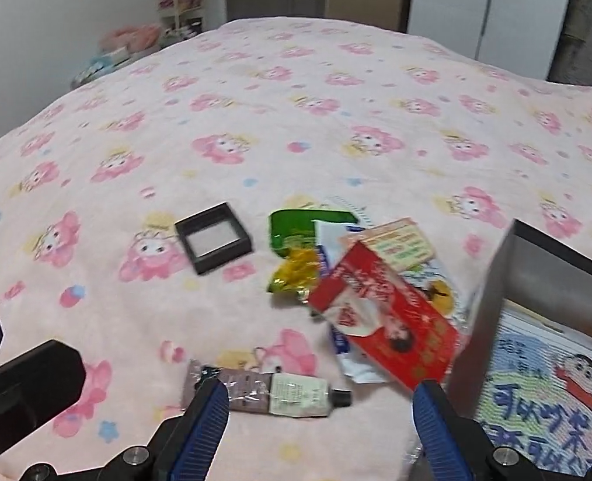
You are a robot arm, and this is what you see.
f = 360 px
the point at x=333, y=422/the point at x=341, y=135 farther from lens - The point at x=341, y=135.
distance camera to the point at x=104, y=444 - 23.7 centimetres.
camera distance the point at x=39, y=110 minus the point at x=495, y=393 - 135.5 centimetres.
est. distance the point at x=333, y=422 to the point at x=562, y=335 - 24.2 centimetres.
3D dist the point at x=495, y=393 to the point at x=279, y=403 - 18.1 centimetres.
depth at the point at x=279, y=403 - 27.4 centimetres.
